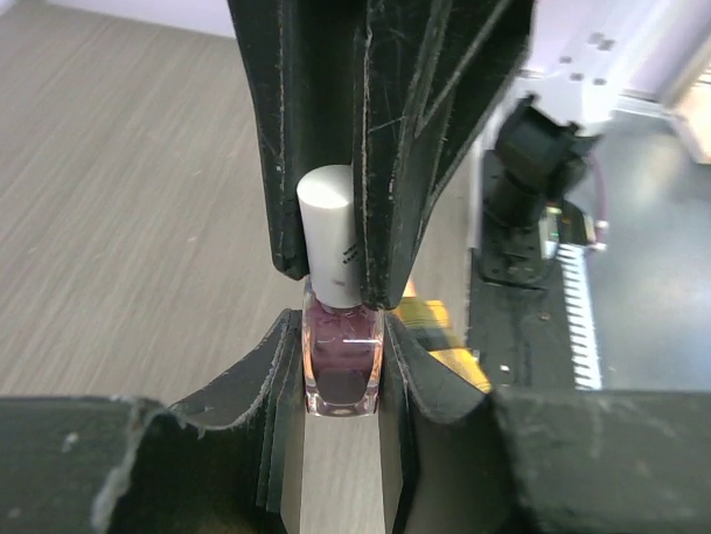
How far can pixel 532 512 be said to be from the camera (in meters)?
0.031

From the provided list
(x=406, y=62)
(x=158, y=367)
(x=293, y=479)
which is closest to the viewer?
(x=406, y=62)

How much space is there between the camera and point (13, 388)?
369 millimetres

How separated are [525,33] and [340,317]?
0.080m

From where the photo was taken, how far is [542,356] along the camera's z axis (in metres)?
0.435

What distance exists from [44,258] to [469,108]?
0.467m

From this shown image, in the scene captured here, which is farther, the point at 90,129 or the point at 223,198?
the point at 90,129

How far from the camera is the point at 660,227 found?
0.551 meters

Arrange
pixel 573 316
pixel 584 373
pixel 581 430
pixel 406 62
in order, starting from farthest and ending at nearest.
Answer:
pixel 573 316 → pixel 584 373 → pixel 406 62 → pixel 581 430

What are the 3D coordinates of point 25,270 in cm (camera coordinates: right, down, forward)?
(-31.5, 0.3, 43.0)

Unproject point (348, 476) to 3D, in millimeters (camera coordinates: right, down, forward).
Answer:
(-6, 165, 360)

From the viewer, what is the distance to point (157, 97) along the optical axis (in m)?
0.588

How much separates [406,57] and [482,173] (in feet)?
1.681

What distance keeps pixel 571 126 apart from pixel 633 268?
0.213m

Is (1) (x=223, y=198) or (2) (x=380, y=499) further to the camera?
(1) (x=223, y=198)

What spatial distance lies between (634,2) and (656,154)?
0.364 m

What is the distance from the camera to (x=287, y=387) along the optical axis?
0.094 m

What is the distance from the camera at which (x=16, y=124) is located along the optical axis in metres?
0.535

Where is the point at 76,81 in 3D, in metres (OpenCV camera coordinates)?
(-0.366, -0.243, 0.590)

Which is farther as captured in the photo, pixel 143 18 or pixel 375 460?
pixel 143 18

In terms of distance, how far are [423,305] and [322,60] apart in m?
0.335

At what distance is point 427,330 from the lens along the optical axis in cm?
38.9

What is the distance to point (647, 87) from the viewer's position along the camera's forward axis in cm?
68.8
